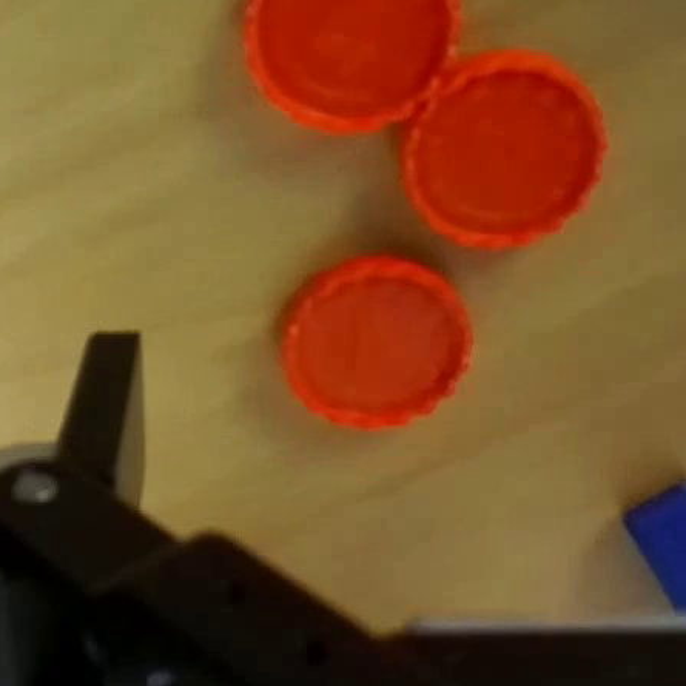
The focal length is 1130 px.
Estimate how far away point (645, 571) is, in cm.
22.4
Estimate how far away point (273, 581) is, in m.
0.093
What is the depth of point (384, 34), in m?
0.166
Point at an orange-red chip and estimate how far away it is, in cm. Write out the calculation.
Position in the image: (379, 332)
Edge pixels: (288, 379), (462, 305)
Apparent size = sqrt((462 - 288)^2 + (379 - 305)^2) = 189 px
Real size ≈ 3.2 cm
Depth = focal length * real size / apparent size = 1130 * 3.2 / 189 = 19.1 cm
